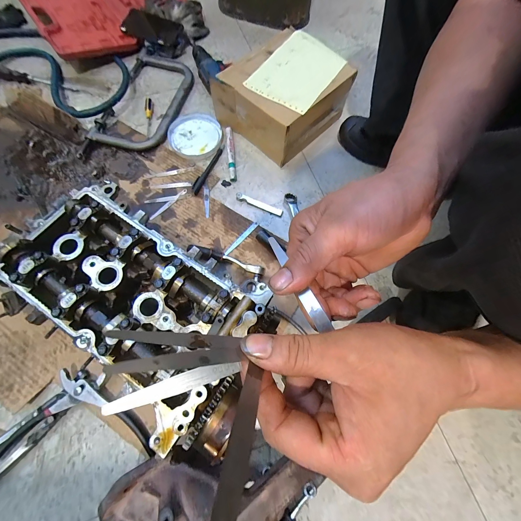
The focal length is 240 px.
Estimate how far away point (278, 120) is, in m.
0.47
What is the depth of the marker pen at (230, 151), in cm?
53.8
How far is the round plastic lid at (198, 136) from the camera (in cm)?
55.8
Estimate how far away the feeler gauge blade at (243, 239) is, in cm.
48.5
